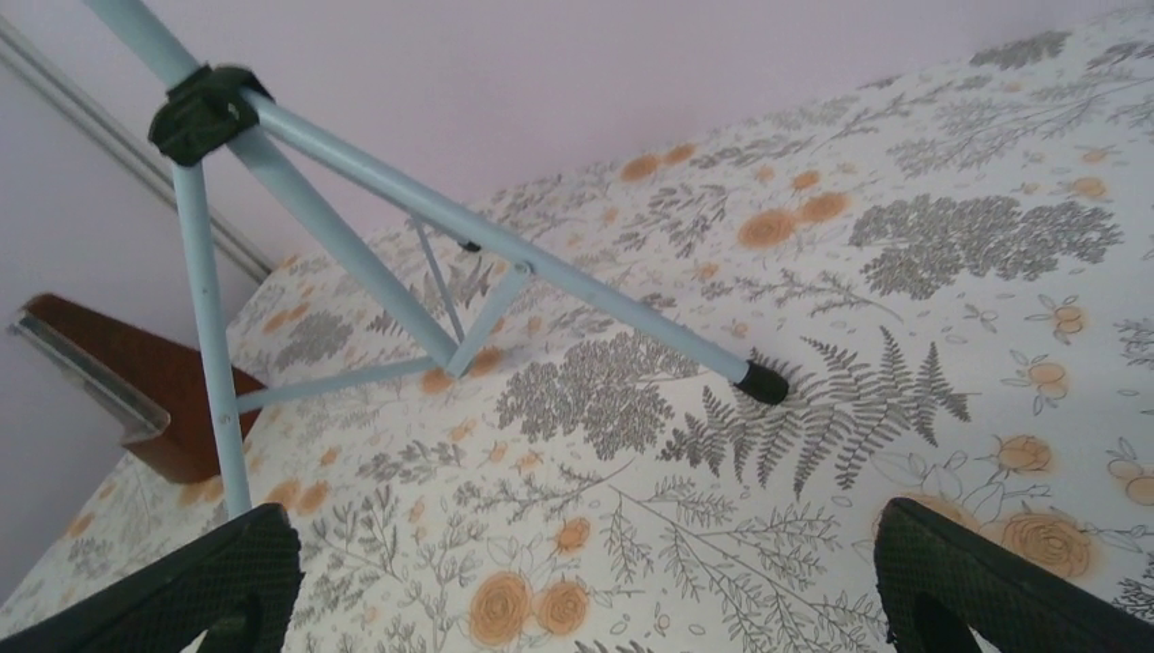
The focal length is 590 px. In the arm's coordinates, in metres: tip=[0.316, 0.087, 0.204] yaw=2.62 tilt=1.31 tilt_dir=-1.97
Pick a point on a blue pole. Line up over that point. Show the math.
Blue pole: pixel (185, 176)
Going straight down, the gripper lands: below the image
Error right in the image ≈ -0.198 m
Error up in the image ≈ 0.212 m
Image right, in the arm's axes = (cos(yaw), sin(yaw)) = (cos(2.62), sin(2.62)) = (-0.867, 0.498)
Image up, in the arm's axes = (-sin(yaw), cos(yaw)) = (-0.498, -0.867)
Move = error right × image right + error up × image up = -0.198 × (-0.867, 0.498) + 0.212 × (-0.498, -0.867) = (0.066, -0.282) m
New position = tip + move = (0.316, 0.087) + (0.066, -0.282) = (0.382, -0.195) m
Length of the move = √(0.066² + (-0.282)²) = 0.290 m
Lined up to begin with (within 0.02 m)? 0.290 ≥ 0.02, so no
